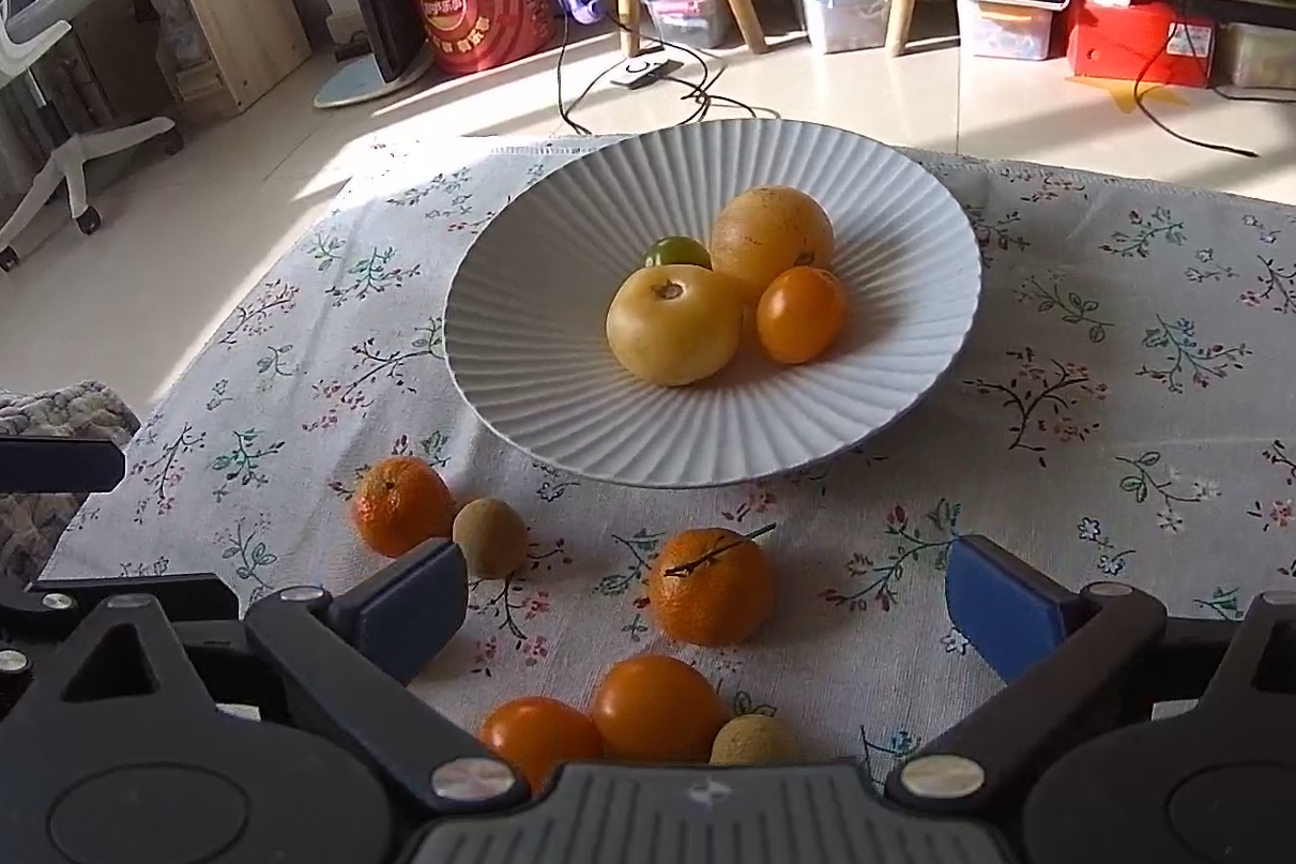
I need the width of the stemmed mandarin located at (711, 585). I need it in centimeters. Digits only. 3.7
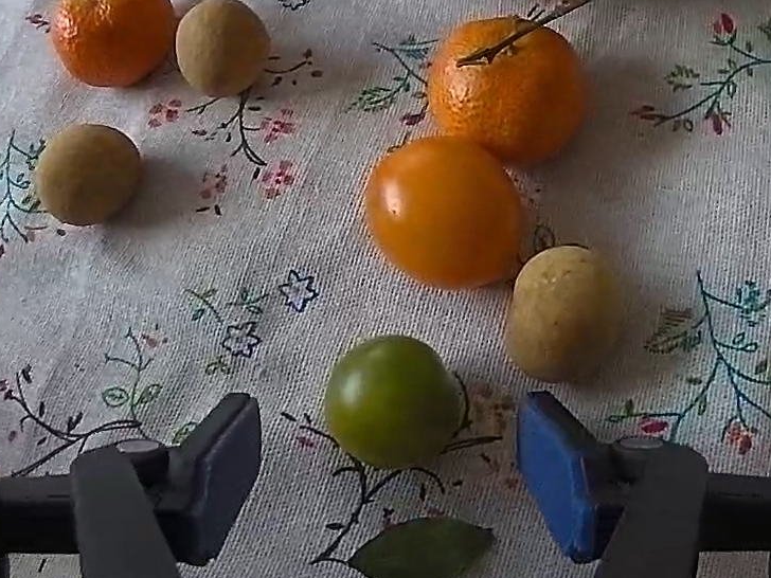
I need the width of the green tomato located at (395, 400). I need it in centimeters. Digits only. 2.7
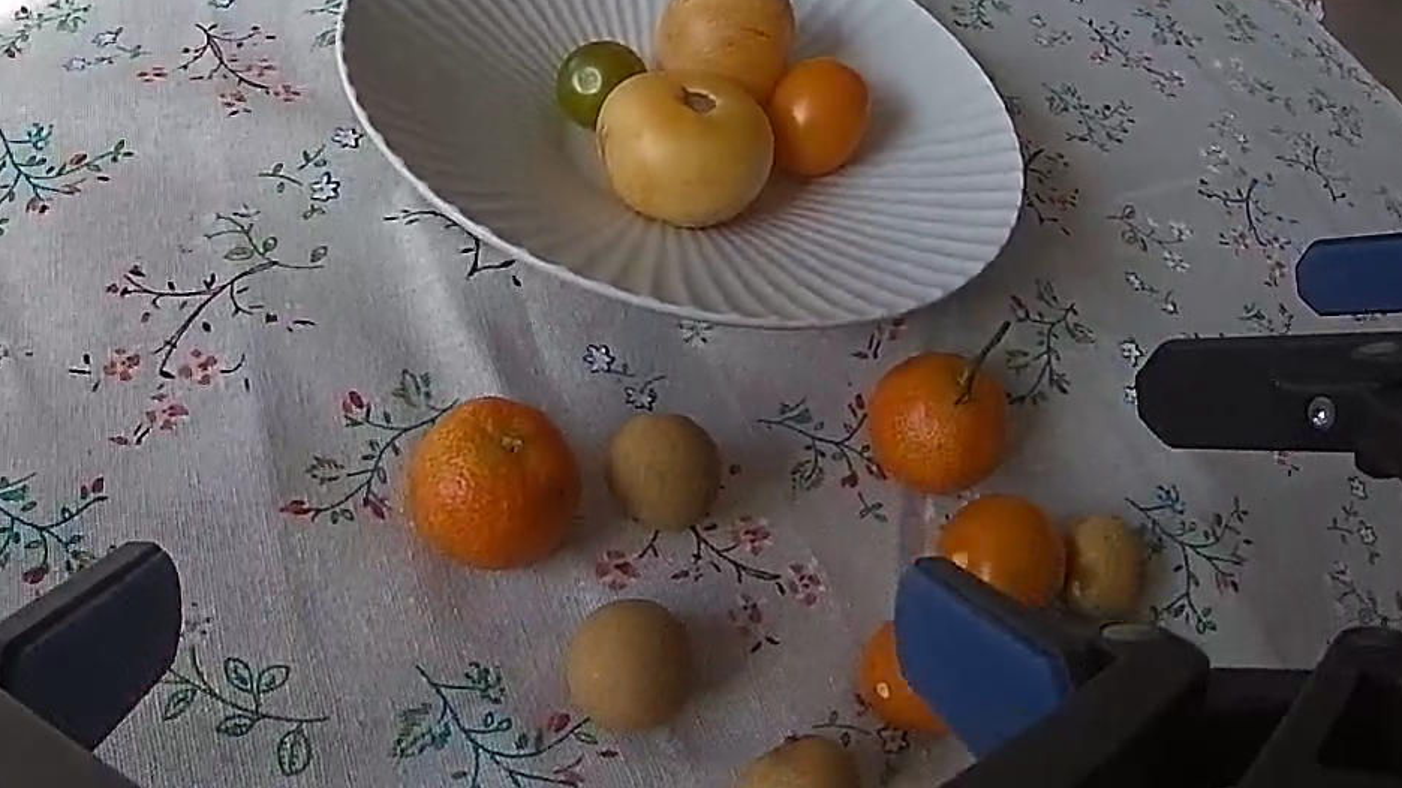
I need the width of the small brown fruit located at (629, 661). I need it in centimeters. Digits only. 2.6
